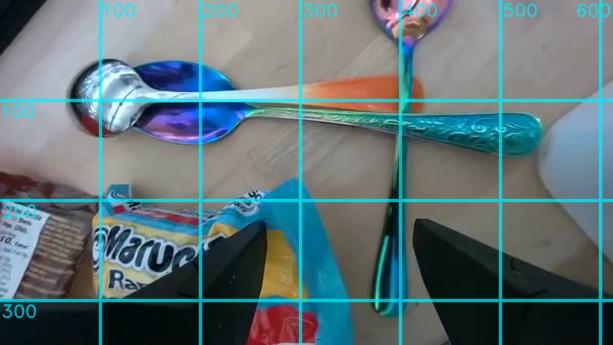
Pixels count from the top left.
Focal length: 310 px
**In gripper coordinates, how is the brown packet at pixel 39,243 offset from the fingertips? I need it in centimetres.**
left by 15.8 cm; down by 3.7 cm; forward by 4.8 cm

